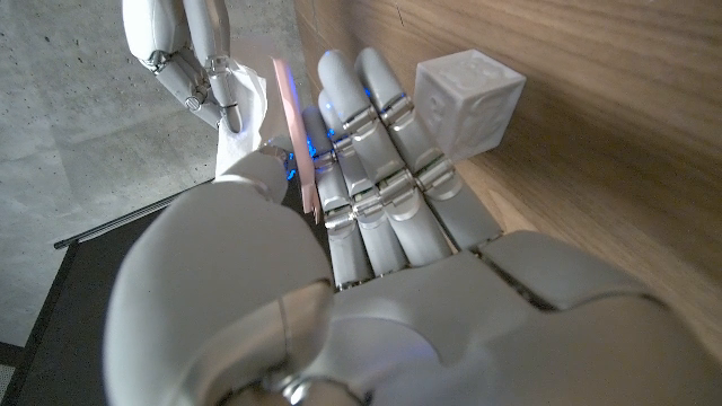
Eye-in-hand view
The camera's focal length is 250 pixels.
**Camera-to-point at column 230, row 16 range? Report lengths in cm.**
Approx. 68.2 centimeters

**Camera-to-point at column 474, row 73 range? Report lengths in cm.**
Approx. 17.6 centimeters

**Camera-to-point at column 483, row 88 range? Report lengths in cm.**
Approx. 16.5 centimeters

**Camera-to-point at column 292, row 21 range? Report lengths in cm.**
Approx. 74.2 centimeters

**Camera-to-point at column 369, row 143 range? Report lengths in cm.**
Approx. 9.9 centimeters

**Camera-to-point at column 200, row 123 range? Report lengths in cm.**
Approx. 81.3 centimeters

